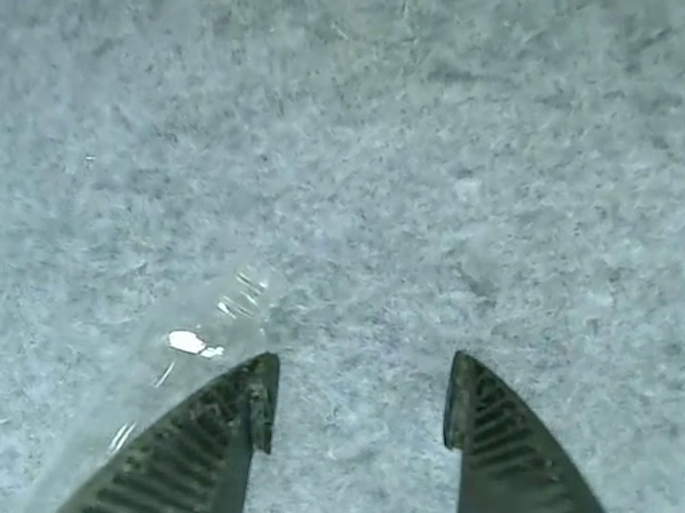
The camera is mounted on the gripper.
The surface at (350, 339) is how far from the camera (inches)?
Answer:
7.2 inches
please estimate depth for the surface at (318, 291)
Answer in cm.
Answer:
18.6 centimetres
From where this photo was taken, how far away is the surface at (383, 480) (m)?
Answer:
0.182 metres
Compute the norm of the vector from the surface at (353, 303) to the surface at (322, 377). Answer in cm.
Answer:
2.5 centimetres
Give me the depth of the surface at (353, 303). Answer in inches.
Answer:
7.2 inches
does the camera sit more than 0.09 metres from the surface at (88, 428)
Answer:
Yep
